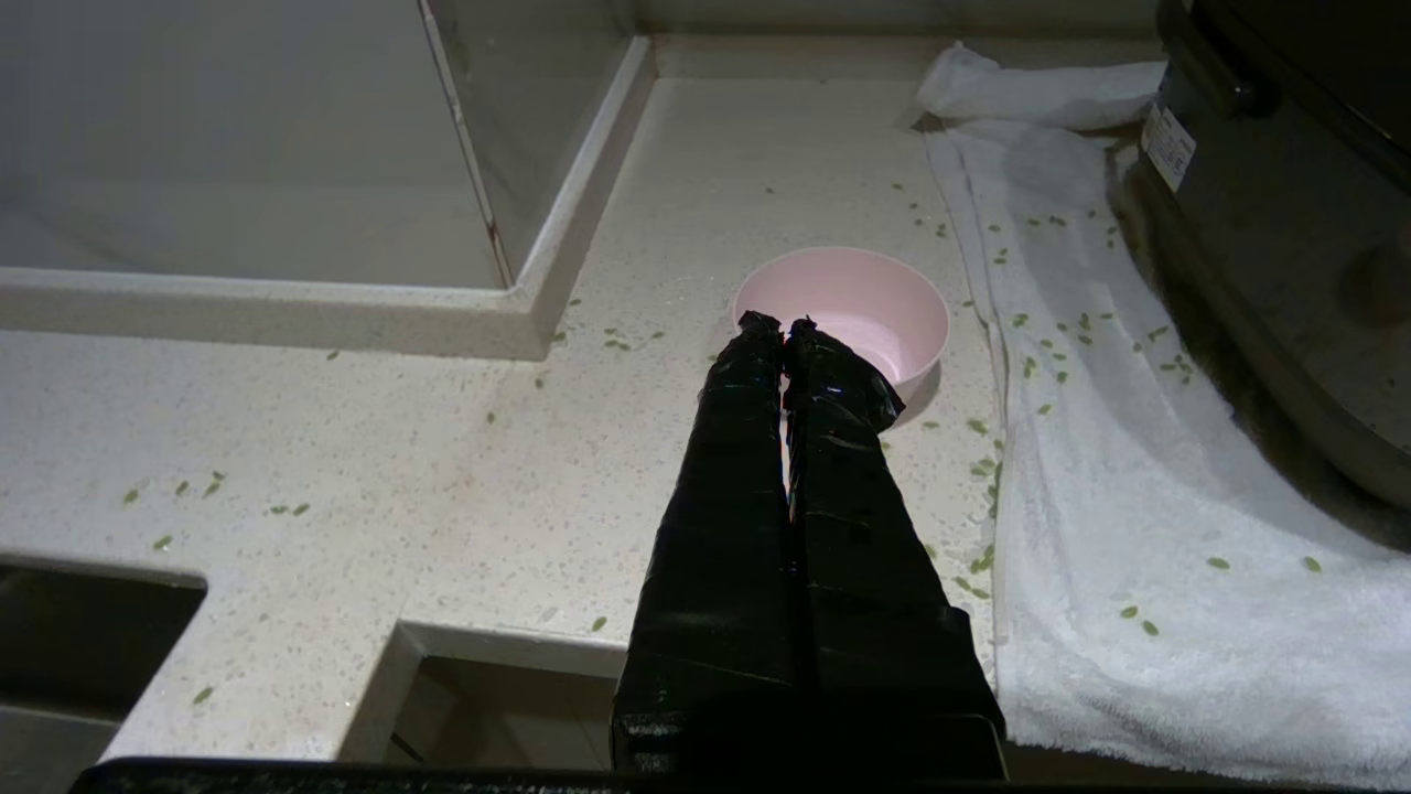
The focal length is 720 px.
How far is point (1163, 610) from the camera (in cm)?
30.2
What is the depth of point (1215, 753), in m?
0.27
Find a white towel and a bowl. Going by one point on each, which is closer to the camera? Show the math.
White towel: pixel (1247, 682), depth ≈ 28.2 cm
Bowl: pixel (869, 301), depth ≈ 40.1 cm
Comparison: 28.2 < 40.1
Answer: white towel
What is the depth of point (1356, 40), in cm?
28.4
